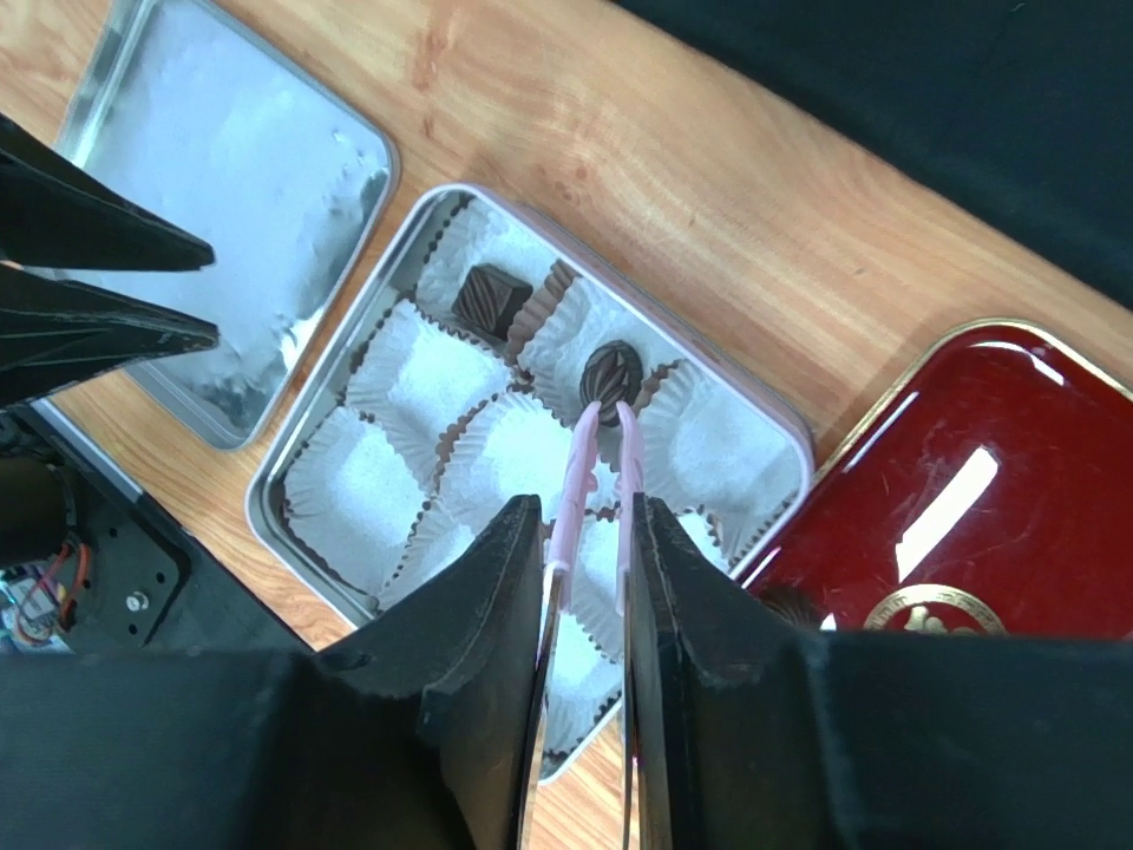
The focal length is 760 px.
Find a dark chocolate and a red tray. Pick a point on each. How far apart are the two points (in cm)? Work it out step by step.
Dark chocolate: at (493, 293), depth ≈ 32.4 cm
Red tray: at (1023, 511), depth ≈ 28.7 cm
Difference across the image ≈ 22.3 cm
Depth difference = 32.4 - 28.7 = 3.7 cm
Total distance = √(difference across the image² + depth difference²) = √(22.3² + 3.7²) = 22.6 cm
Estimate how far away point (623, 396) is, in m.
0.311
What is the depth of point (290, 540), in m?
0.349
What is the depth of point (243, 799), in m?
0.030
